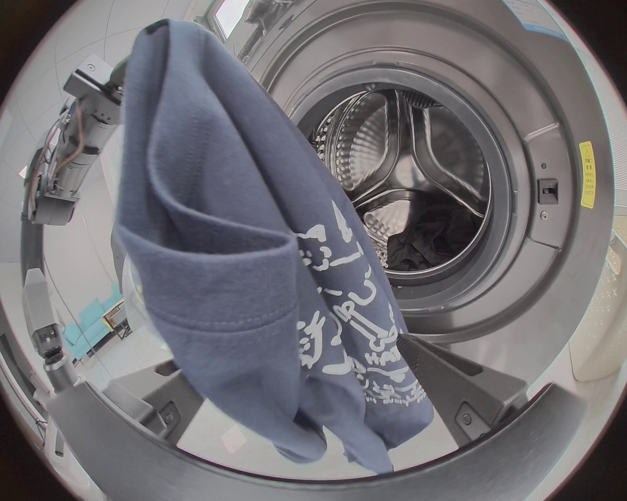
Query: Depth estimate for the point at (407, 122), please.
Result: 302 millimeters
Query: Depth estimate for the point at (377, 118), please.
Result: 350 millimeters
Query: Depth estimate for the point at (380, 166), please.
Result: 400 millimeters
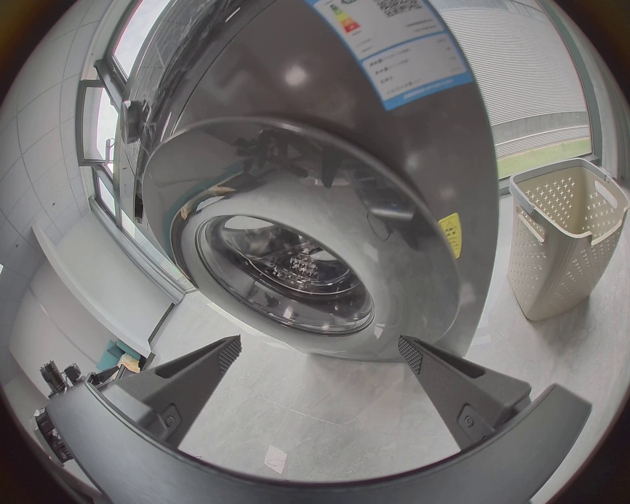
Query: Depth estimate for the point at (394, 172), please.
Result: 103 millimeters
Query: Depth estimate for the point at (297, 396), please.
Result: 539 millimeters
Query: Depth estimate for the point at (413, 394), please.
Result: 352 millimeters
